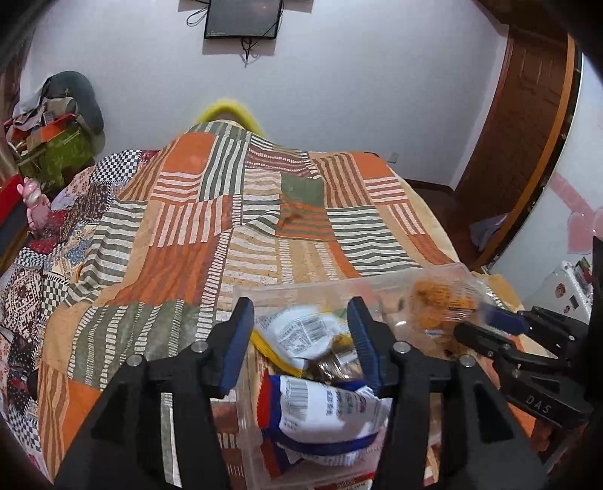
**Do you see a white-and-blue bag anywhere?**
Yep

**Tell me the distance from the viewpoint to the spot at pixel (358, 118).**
1373 mm

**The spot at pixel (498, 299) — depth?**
253 mm

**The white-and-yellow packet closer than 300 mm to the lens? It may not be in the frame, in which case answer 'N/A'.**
Yep

